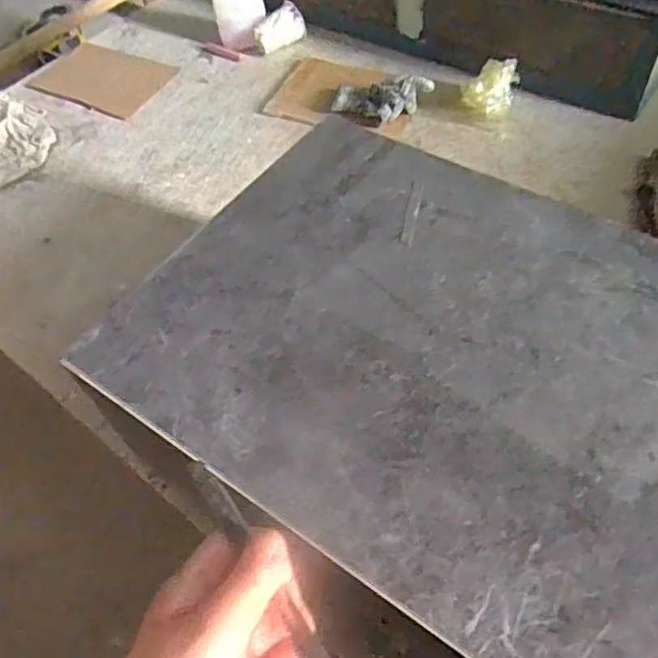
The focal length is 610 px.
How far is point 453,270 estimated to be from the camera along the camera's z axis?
1.594 ft

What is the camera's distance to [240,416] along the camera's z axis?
42.8cm

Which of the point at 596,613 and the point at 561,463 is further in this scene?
the point at 561,463

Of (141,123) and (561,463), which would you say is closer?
(561,463)

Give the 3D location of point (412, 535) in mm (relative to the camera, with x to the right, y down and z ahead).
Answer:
(51, 126, 373)

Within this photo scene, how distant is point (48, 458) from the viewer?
4.799ft

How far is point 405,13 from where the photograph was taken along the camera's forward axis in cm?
98.8

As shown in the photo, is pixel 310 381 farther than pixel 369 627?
No

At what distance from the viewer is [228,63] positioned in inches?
42.09

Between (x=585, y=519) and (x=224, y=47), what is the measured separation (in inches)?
39.36

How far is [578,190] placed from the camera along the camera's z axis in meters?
0.834

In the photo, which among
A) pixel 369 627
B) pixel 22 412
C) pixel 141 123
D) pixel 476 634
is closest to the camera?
pixel 476 634

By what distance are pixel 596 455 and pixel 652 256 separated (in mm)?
181

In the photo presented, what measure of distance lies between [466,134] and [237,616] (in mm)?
807

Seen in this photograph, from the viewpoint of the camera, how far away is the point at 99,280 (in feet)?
2.706

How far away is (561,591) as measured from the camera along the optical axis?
0.347 m

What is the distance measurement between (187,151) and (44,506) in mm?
936

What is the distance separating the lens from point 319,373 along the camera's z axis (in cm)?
44.1

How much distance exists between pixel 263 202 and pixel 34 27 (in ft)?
7.474

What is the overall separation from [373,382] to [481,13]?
73.0cm

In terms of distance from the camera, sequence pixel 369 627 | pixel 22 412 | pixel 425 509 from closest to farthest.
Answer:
1. pixel 425 509
2. pixel 369 627
3. pixel 22 412

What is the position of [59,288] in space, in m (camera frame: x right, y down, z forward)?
(-0.362, -0.054, 0.821)

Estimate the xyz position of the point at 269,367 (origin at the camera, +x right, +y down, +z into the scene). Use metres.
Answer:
(-0.044, 0.028, 0.450)
